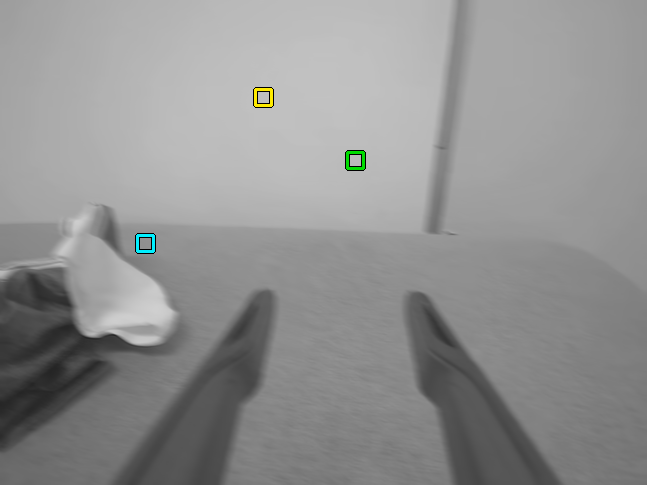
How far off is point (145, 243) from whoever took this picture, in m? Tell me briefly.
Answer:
0.464 m from the camera.
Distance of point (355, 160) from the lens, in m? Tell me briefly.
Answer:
I'd say 0.653 m.
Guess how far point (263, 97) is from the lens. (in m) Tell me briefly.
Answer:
About 0.618 m.
